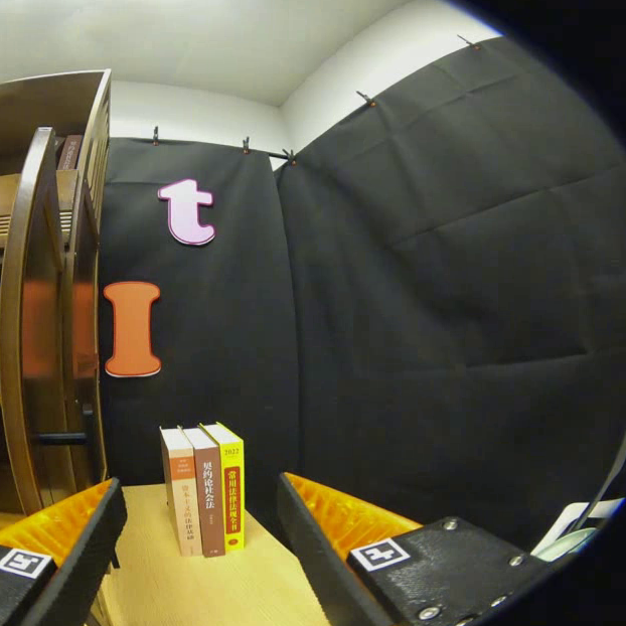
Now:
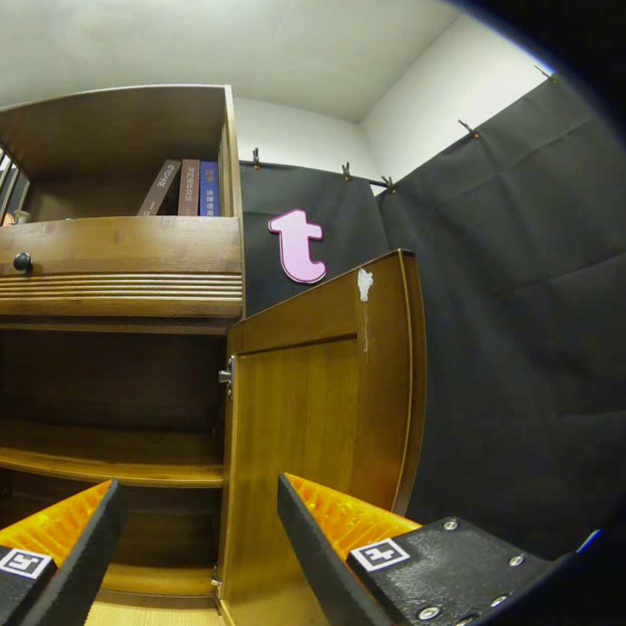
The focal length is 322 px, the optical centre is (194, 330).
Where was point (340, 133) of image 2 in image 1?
[258, 115]
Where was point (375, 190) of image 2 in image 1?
[275, 162]
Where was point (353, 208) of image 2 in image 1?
[249, 177]
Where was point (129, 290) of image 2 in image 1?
out of view
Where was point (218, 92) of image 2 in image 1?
[98, 75]
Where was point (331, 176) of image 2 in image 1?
[229, 149]
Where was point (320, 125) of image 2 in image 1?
[238, 108]
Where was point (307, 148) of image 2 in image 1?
[218, 128]
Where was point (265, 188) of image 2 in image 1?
[160, 162]
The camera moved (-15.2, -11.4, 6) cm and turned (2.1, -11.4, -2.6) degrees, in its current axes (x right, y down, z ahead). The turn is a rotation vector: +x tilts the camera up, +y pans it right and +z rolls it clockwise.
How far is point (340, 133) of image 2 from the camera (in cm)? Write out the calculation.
Match in image 1: (258, 115)
Lens distortion: too large to triangulate
Estimated depth ≈ 199.5 cm
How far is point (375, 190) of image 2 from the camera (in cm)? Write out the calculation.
Match in image 1: (275, 162)
Lens distortion: too large to triangulate
Estimated depth ≈ 121.5 cm
